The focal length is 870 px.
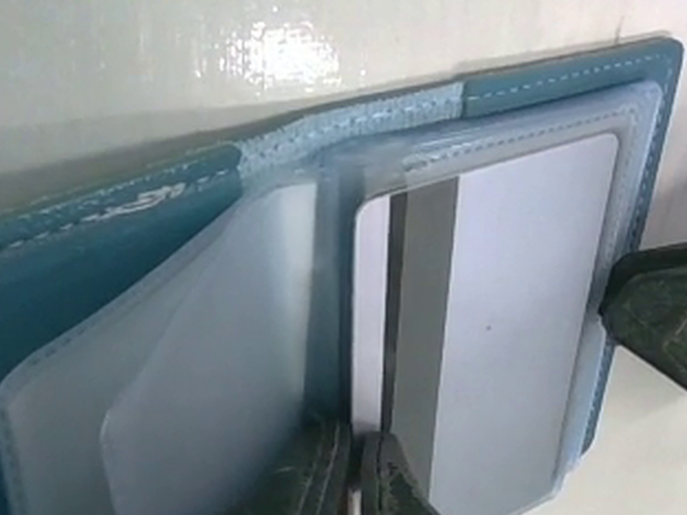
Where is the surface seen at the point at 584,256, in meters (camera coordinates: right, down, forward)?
(0.046, 0.000, 0.162)

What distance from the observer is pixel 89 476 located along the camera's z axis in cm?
11.7

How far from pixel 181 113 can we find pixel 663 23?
9.8 cm

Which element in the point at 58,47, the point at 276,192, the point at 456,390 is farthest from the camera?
the point at 456,390

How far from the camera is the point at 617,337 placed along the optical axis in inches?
6.62

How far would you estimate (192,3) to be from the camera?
0.107 m

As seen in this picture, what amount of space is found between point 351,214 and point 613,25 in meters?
0.065

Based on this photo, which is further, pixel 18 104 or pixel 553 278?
pixel 553 278

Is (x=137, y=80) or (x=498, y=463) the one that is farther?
(x=498, y=463)

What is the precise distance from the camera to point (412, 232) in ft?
0.438

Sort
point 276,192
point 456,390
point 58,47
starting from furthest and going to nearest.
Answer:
point 456,390 → point 276,192 → point 58,47

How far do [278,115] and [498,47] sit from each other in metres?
0.041

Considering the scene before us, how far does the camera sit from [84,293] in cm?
10.8

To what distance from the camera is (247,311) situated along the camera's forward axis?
0.406 ft

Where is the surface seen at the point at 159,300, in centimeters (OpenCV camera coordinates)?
(-2.4, 0.6, 11.4)

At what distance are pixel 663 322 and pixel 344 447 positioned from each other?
0.230ft

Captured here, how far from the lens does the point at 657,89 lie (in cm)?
16.1

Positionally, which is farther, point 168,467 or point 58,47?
point 168,467

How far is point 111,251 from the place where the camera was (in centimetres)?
10.8

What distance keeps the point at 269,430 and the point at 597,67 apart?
84mm

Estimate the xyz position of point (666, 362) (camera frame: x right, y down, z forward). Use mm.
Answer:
(62, 20, 161)

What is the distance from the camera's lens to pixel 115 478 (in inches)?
4.71

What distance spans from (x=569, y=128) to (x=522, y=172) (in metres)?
0.013
